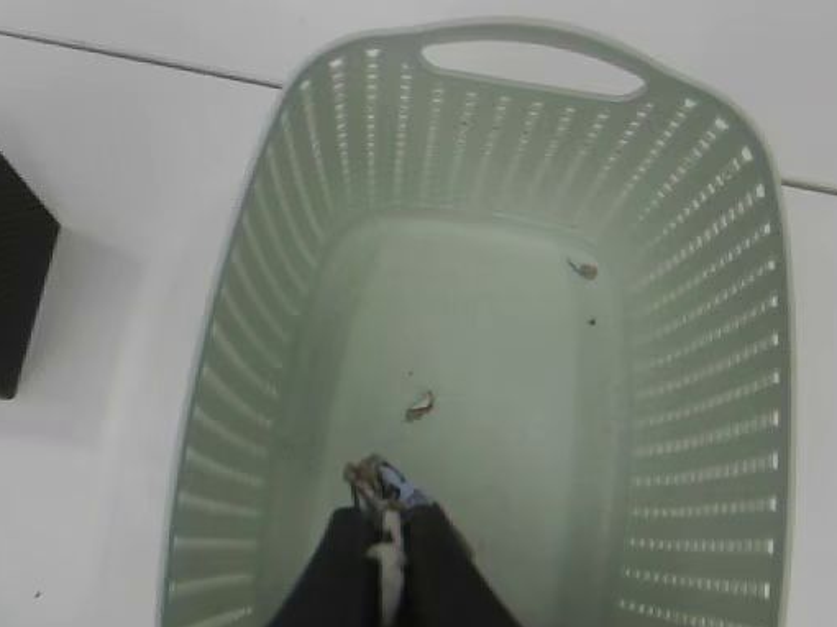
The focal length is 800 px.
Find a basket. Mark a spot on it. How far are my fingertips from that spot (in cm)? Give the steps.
Where the fingertips would meet: at (382, 531), depth ≈ 12.1 cm
Basket: at (557, 263), depth ≈ 31.3 cm
Forward = object depth − fingertip depth = 31.3 − 12.1 = 19.2 cm
Right of the fingertips ≈ 6.6 cm
Down from the fingertips ≈ -6.4 cm
Straight-line distance = √(forward² + right² + down²) = √(19.2² + 6.6² + (-6.4)²) = 21.3 cm
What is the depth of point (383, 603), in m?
0.103
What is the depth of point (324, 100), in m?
0.245
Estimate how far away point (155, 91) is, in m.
0.325
